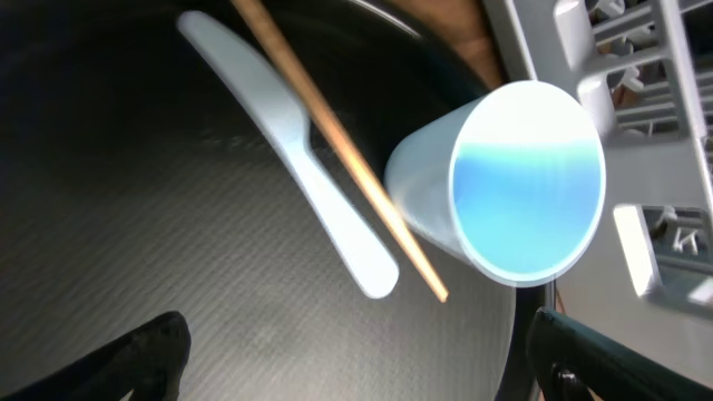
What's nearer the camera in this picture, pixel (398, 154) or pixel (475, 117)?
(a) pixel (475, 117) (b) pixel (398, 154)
a

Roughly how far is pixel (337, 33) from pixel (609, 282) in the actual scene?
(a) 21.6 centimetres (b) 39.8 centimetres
a

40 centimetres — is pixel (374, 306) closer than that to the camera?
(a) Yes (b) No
a

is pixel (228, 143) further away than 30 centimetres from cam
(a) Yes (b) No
b

